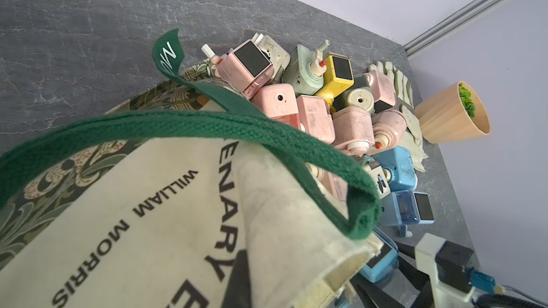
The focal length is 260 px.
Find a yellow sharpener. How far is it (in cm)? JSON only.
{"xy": [337, 76], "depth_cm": 43.9}
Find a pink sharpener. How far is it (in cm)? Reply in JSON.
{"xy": [316, 122], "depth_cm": 40.0}
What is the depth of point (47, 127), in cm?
28.8
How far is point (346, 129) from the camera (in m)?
0.437
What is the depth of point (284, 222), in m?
0.082
